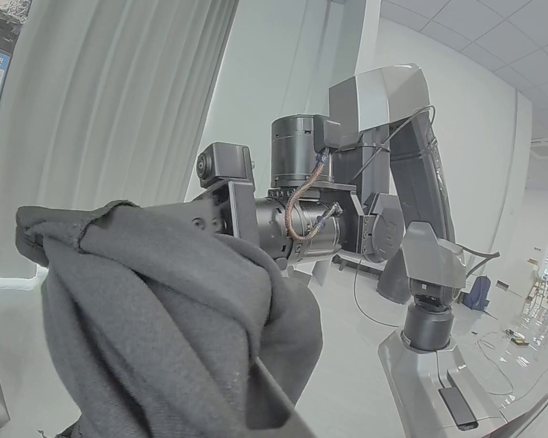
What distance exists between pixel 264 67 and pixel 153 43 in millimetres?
1591

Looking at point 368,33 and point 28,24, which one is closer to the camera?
point 28,24

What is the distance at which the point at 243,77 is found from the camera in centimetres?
234.3

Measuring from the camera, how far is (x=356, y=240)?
0.23m

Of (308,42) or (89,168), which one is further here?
(308,42)

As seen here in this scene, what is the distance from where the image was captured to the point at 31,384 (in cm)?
36.2

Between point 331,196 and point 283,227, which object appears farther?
point 331,196

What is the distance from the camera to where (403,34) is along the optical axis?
8.106ft

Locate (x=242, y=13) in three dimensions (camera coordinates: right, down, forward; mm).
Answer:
(-206, -2188, 2180)

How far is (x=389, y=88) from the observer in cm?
23.6

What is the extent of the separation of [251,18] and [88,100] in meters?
2.29

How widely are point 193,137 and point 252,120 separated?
0.66 m

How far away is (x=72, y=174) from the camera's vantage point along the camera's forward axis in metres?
0.78

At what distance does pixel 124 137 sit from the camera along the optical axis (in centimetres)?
108.4

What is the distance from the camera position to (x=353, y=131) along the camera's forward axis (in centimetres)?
24.3

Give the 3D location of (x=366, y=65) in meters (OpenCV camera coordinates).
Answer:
(0.771, -1.150, 1.751)

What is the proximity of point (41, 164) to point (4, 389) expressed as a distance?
71.5 cm
